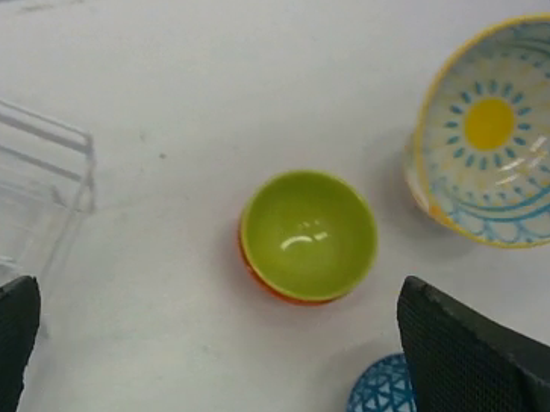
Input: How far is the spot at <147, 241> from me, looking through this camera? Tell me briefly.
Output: The estimated depth of the spot at <147, 241> from the camera is 51.6 centimeters.
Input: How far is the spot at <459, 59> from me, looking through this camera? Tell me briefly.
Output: The estimated depth of the spot at <459, 59> from the camera is 31.5 centimeters.
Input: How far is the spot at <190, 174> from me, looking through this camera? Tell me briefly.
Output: The estimated depth of the spot at <190, 174> from the camera is 55.0 centimeters.
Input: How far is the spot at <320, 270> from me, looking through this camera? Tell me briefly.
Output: The estimated depth of the spot at <320, 270> from the camera is 50.9 centimeters.
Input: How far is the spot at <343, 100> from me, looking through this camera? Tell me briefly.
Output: The estimated depth of the spot at <343, 100> from the camera is 62.3 centimeters.
